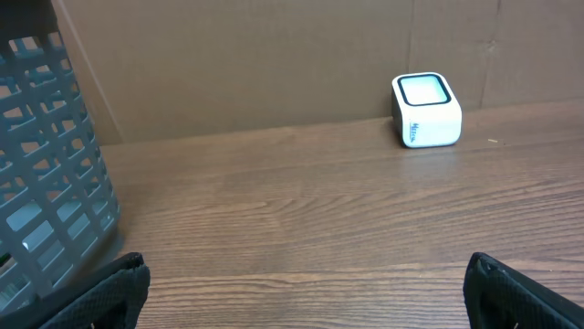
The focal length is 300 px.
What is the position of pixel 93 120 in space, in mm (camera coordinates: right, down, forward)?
(-483, -109, 711)

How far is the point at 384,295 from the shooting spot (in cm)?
26.7

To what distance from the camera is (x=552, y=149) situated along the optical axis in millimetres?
430

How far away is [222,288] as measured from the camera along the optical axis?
296 mm

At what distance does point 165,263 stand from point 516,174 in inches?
18.00

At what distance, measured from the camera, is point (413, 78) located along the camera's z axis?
513mm

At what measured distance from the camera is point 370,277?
0.29 metres

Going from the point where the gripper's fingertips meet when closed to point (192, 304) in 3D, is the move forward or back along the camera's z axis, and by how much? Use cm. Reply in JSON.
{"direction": "forward", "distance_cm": 18.9}

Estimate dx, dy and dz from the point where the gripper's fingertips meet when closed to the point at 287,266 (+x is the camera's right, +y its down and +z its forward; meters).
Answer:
(-0.005, 0.072, 0.215)

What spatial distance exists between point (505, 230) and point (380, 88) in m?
0.35

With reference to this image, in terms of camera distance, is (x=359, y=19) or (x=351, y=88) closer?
(x=359, y=19)

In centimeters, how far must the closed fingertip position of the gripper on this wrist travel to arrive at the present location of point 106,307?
5.1

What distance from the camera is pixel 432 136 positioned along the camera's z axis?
46.8 centimetres

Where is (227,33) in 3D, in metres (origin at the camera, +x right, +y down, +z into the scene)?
(-0.125, -0.252, 0.563)

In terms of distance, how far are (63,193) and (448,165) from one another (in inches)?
18.24

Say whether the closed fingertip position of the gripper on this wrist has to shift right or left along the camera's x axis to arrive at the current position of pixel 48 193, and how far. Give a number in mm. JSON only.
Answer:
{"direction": "left", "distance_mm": 209}

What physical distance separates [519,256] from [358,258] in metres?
0.15

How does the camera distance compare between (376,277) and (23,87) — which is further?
(376,277)

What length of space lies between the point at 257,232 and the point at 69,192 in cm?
19.5

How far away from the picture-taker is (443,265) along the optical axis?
0.936 feet

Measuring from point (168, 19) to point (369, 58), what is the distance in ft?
1.29

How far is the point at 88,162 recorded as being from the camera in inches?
12.27

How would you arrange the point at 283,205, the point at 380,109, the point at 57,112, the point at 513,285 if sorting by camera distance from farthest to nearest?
the point at 380,109 → the point at 283,205 → the point at 57,112 → the point at 513,285

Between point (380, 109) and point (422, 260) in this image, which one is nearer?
point (422, 260)

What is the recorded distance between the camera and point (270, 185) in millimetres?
443

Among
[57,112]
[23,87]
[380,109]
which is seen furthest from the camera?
[380,109]

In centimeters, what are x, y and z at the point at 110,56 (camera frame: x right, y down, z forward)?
(-38.5, -23.0, 62.0)
